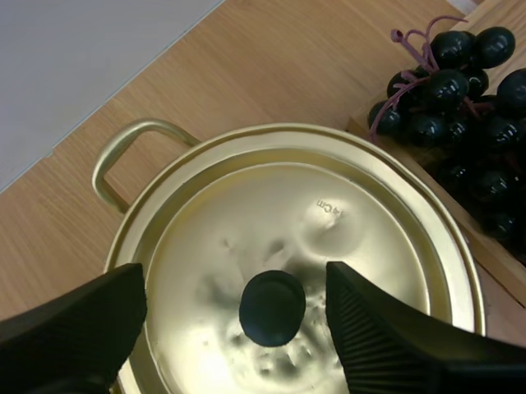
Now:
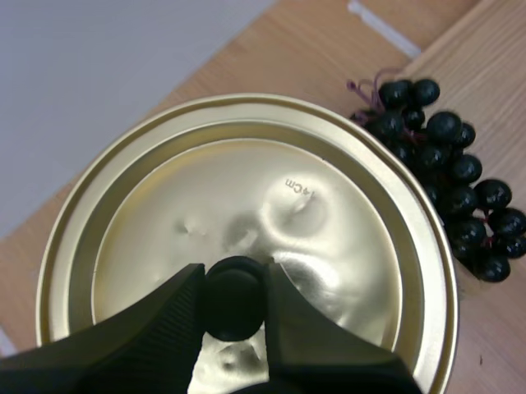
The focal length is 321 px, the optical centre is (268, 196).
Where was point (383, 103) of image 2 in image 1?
[436, 60]
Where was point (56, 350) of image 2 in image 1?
on the gripper
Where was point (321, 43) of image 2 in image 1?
out of view
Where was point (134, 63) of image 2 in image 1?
[119, 18]
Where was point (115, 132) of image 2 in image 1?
[95, 101]
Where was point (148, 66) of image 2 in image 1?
[136, 21]
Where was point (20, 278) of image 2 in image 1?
out of view
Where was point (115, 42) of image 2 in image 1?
out of view
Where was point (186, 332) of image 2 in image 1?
on the gripper
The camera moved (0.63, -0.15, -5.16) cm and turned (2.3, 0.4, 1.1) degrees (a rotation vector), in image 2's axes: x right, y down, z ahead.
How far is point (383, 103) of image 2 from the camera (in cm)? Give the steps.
Same point in image 1: (436, 60)
Lens distortion: small
Without the rotation = (436, 60) rotated by (-2.3, -0.4, -1.1) degrees = (428, 72)
Disparity in x = 428 - 383 = 45 px
Pixels from centre = 428 - 268 = 160 px
Depth = (focal length * move right - pixels from centre * move ahead) / disparity = (321 * 0.63 - 160 * (-5.16)) / 45 = (202.23 - (-825.6)) / 45 = 1027.83 / 45 = 22.8 cm
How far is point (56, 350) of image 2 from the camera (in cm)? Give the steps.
Same point in image 1: it moves with the camera, so can't triangulate
Estimated depth ~ 6.1 cm
